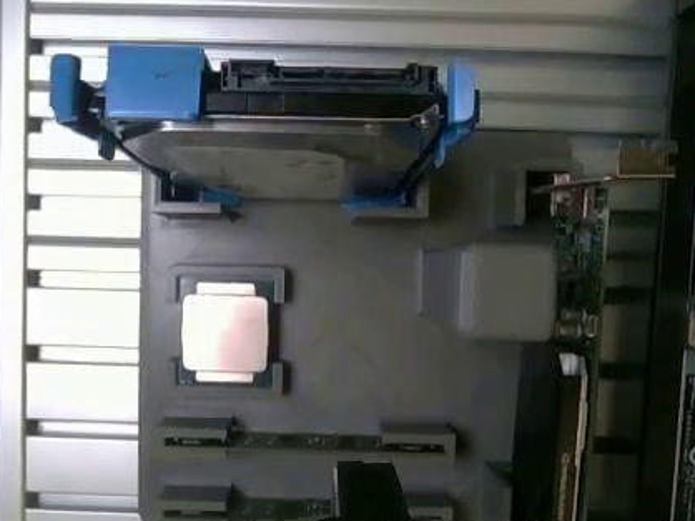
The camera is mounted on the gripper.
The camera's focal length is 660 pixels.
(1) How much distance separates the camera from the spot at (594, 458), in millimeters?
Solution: That's 343mm.
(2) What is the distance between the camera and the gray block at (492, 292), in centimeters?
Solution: Estimated at 19.5cm.
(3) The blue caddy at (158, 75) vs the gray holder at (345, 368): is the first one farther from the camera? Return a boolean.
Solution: false
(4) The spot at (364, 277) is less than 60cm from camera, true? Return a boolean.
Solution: true
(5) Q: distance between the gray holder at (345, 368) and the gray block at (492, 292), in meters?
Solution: Approximately 0.150m.
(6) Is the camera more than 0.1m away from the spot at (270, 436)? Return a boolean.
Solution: true
